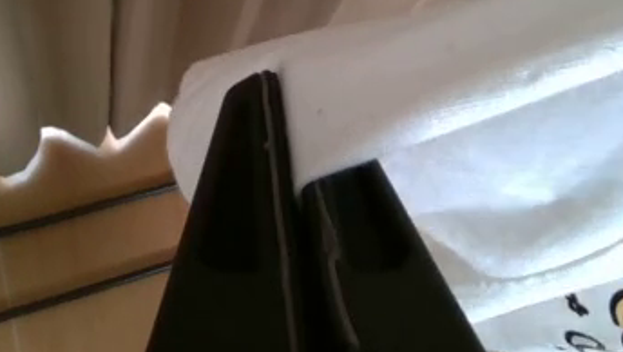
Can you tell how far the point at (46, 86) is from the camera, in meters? It's 0.995 meters away.
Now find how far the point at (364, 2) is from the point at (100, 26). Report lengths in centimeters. Estimated: 47.5 centimeters.
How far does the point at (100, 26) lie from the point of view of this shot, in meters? Approximately 0.838 meters.
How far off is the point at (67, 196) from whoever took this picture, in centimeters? 120.9 centimeters or so.
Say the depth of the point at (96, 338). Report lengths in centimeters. About 113.3 centimeters from the camera.
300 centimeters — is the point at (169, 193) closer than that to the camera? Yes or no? yes
